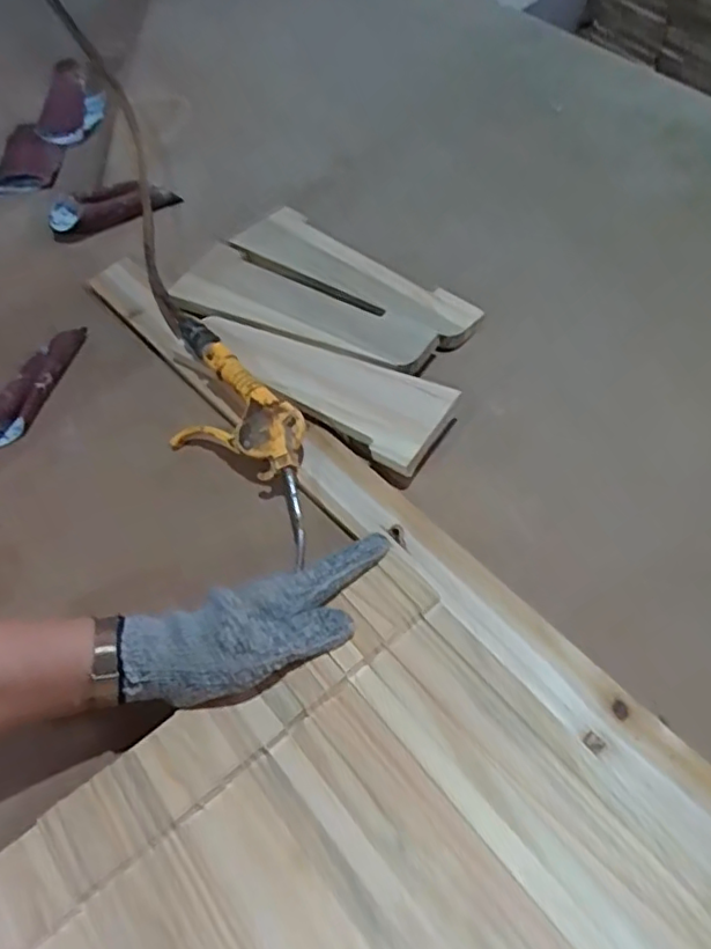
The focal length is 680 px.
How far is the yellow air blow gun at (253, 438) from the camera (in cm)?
56.6
